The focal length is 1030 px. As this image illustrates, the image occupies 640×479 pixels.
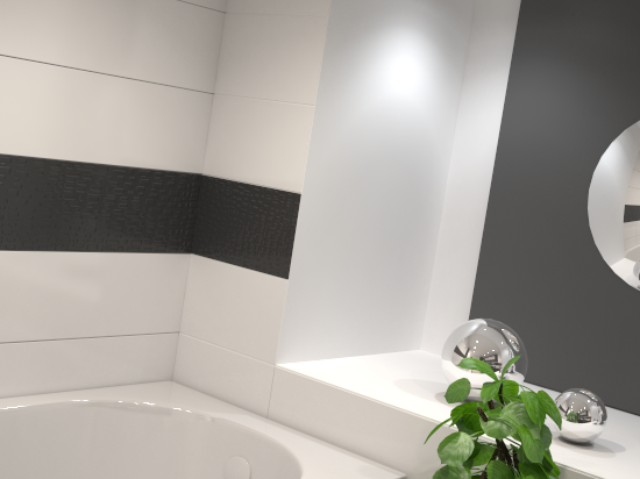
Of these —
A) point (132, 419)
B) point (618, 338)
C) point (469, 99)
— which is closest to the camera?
point (132, 419)

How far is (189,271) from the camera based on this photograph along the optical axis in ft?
11.7

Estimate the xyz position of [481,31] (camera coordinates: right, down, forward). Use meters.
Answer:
(0.60, -0.77, 3.85)

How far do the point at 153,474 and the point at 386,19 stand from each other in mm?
1678

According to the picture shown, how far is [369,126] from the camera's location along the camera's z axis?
3.49 m

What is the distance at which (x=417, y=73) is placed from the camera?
12.0 ft

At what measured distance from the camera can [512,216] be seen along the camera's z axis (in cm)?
373

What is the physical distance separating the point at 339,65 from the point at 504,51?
79cm

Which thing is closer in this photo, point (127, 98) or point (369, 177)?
point (127, 98)

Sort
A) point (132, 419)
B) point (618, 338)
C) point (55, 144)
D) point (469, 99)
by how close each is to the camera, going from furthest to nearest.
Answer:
point (469, 99) → point (618, 338) → point (132, 419) → point (55, 144)

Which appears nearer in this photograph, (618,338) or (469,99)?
(618,338)

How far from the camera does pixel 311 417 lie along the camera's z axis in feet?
10.6

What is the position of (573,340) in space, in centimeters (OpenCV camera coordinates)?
(86, 34, 358)

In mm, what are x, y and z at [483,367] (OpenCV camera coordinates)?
(400, 315, 2581)

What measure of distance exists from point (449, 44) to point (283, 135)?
2.74ft

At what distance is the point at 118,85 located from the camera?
10.5ft

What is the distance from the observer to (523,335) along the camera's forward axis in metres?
3.69

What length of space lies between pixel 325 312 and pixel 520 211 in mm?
807

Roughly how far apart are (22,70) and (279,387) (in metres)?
1.27

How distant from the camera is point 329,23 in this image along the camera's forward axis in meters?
3.23

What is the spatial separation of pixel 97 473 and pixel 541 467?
143 centimetres

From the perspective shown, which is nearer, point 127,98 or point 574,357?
point 127,98

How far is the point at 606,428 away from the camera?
3196 millimetres
